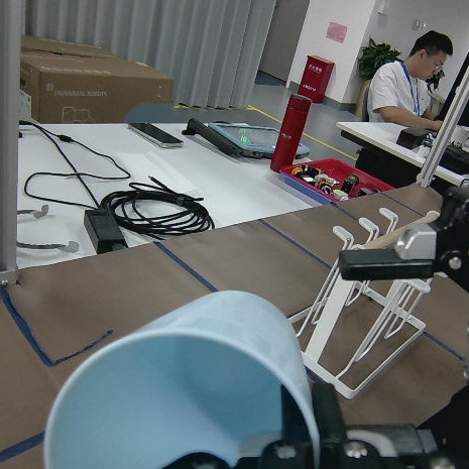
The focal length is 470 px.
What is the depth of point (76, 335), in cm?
52.0
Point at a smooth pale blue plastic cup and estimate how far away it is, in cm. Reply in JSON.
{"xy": [190, 383], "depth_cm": 20.4}
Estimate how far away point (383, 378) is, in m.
0.607
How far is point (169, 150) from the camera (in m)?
1.299
